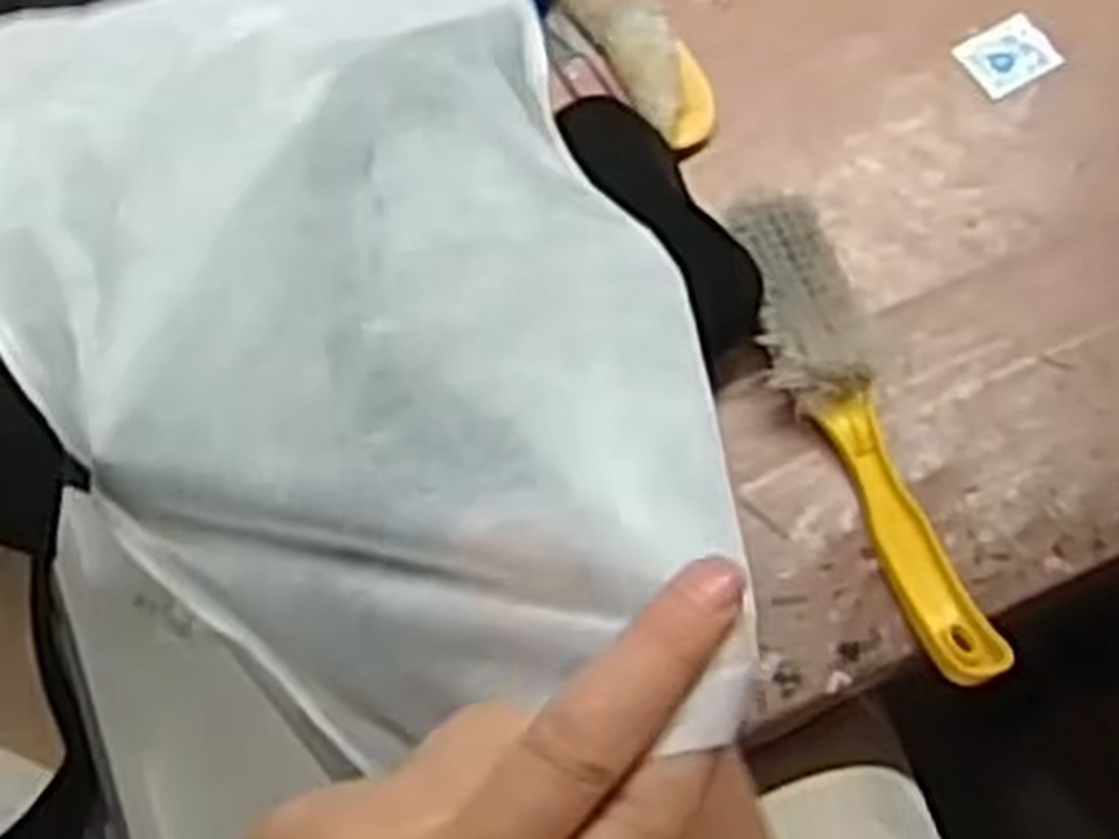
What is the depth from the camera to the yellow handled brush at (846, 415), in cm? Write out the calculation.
Edges: (750, 198), (967, 685)
Real span across the line of sight ≈ 22.9 cm
Apparent span = √((967 - 750)² + (685 - 198)²) = 533 px
Focal length ≈ 1510 px
Depth = focal length · real span / apparent span = 1510 · 22.9 / 533 = 64.9 cm
